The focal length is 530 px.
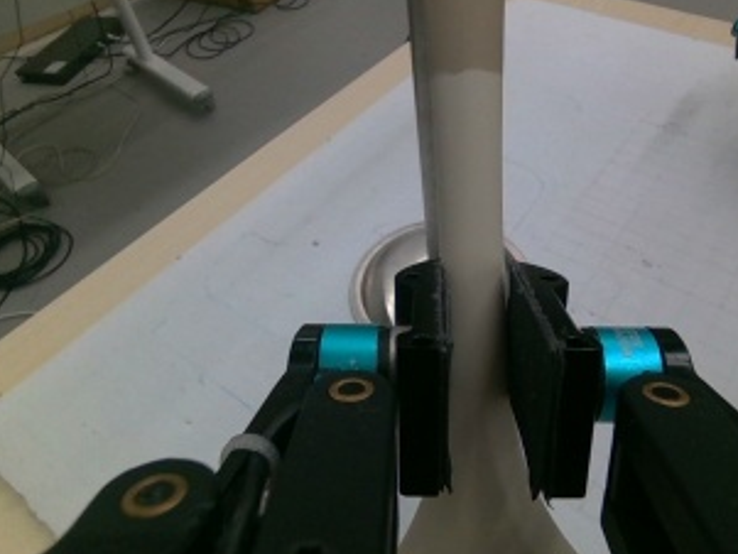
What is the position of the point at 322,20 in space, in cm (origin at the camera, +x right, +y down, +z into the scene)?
(-17.7, -100.9, 212.9)

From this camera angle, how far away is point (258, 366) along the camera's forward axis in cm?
40.9

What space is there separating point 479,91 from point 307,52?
6.780ft

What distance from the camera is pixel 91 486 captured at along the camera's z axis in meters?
0.368

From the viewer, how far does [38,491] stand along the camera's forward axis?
0.371m

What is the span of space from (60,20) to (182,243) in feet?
7.409

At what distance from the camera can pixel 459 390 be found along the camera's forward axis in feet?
0.328

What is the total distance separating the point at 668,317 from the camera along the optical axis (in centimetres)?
38.4

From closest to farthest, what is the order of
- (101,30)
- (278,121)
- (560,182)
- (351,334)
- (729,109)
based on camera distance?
(351,334)
(560,182)
(729,109)
(278,121)
(101,30)

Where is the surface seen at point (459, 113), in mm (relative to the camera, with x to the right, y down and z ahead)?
(16, -29, 93)

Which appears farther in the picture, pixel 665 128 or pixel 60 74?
pixel 60 74

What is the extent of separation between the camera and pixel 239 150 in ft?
5.464

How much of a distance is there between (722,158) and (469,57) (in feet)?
1.686

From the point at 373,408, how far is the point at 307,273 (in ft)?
1.307

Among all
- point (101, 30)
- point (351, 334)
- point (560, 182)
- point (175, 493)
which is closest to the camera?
point (175, 493)

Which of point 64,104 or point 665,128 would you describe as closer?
point 665,128

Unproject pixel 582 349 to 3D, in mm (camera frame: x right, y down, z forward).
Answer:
(30, 10, 72)

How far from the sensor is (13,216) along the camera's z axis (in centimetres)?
159.0

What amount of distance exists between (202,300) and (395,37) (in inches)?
70.57

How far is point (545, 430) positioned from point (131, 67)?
2310mm

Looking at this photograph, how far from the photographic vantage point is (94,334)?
0.449m

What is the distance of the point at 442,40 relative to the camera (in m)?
0.093
